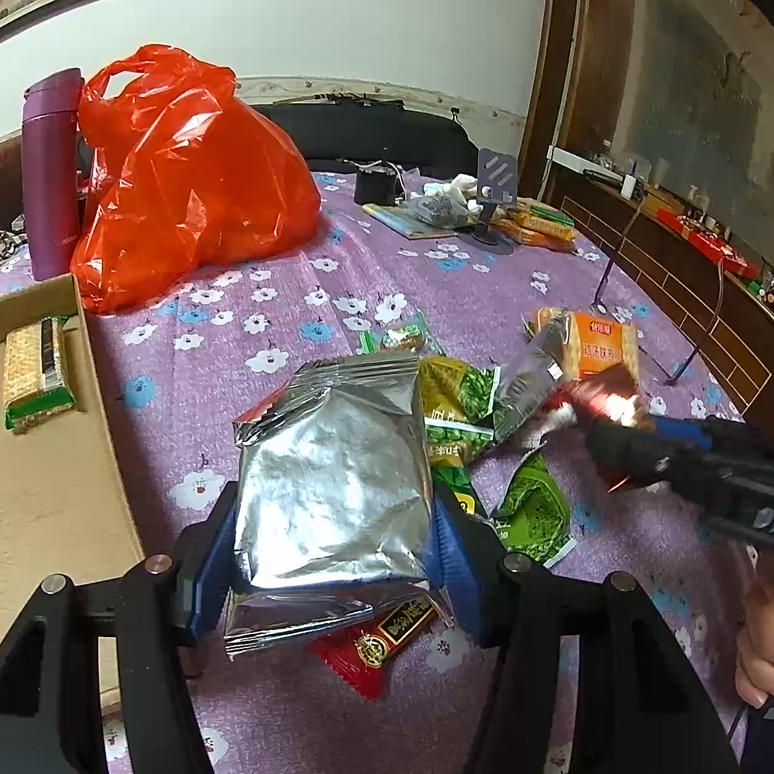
Edge to edge, the silver packet at pixel (x=334, y=492) spans 0.05 m.
The z-distance from the camera to the silver packet at pixel (x=334, y=492) is 0.10 m.
Of the cardboard tray at pixel (x=48, y=517) and the red packet at pixel (x=358, y=650), the more remote from the camera is the cardboard tray.
The camera sees the red plastic bag at a depth of 0.26 m.
